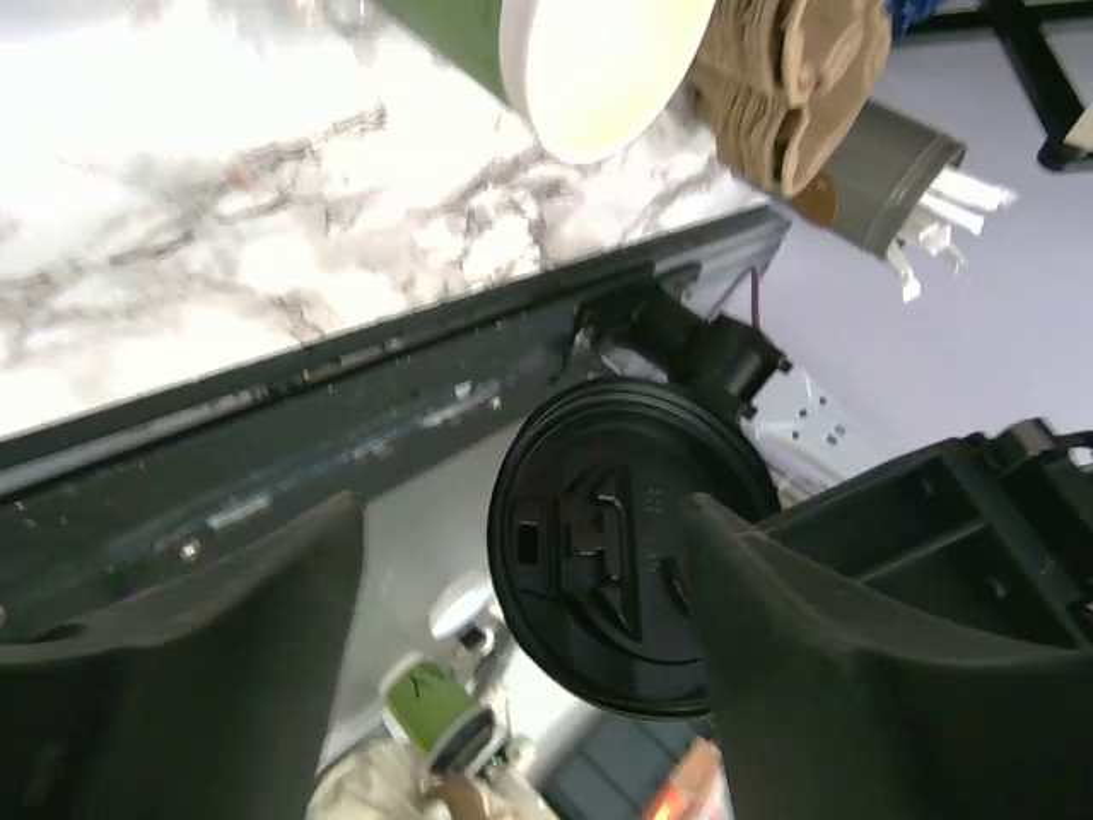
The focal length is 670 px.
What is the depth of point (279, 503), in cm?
40.0
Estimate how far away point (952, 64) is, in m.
0.648
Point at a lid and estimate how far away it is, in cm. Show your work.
Location: (605, 462)
Endpoints: (568, 687), (675, 388)
Apparent size = √((675 − 568)² + (687 − 388)²) = 318 px
Real size ≈ 8.6 cm
Distance from the camera = focal length × real size ÷ apparent size = 670 × 8.6 ÷ 318 = 18.1 cm
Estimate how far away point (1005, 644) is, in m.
0.067
